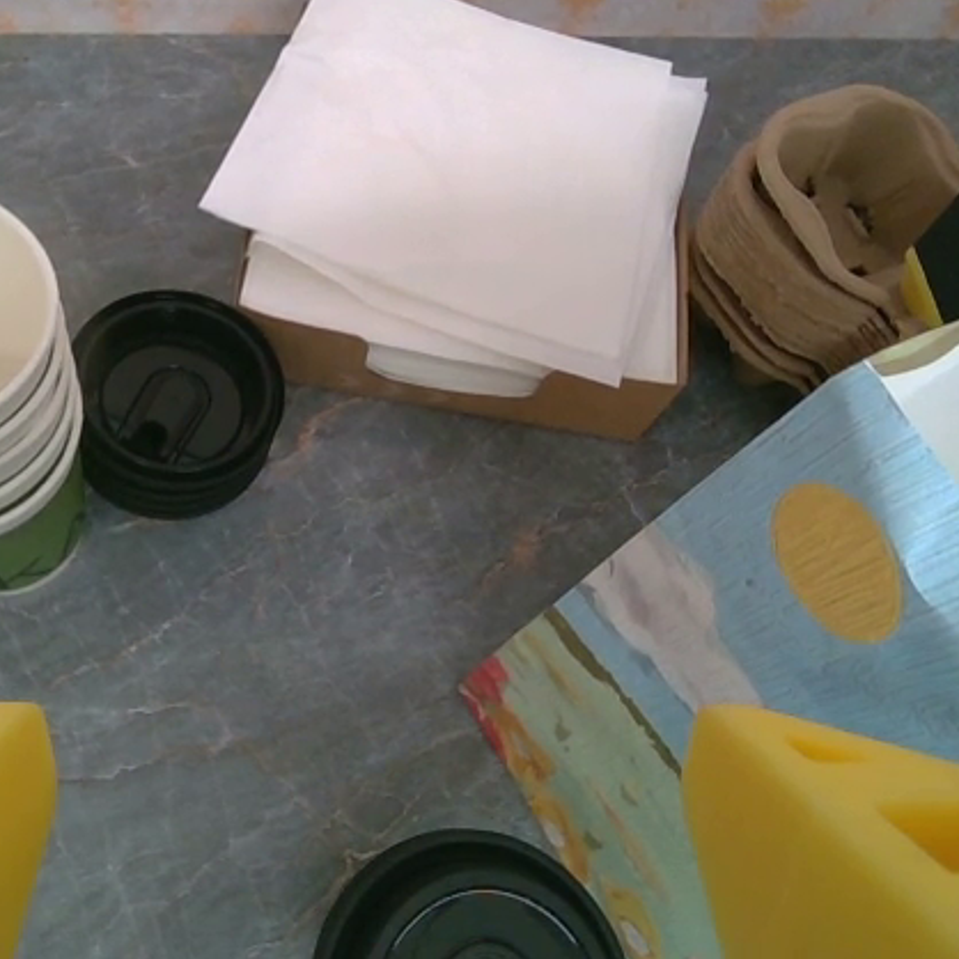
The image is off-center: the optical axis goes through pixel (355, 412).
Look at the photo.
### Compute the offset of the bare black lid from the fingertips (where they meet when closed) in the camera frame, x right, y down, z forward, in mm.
(-76, -38, 288)

